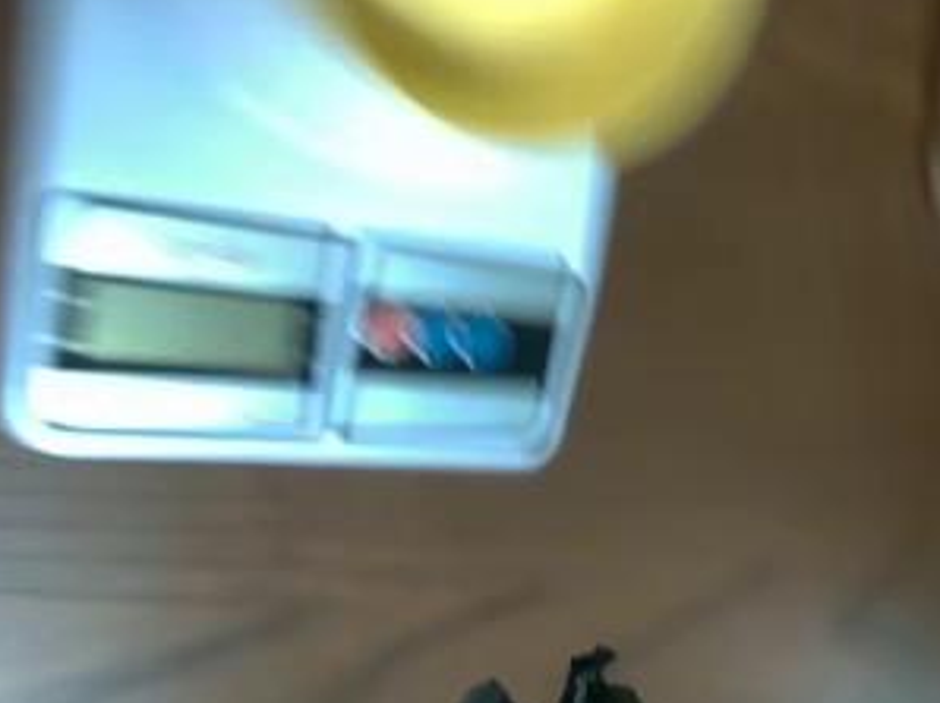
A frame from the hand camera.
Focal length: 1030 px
Question: If I flick the display sideways toward whichever left-or-right border of the image is closest, does it go right or left?
Answer: Left

Question: If the white scale at (304, 266) were pushed to the right in the image, would it end up nearer the photo's centre?
Answer: Yes

Question: Should the camera pan left to bring the display to the centre of the shot?
Answer: Yes

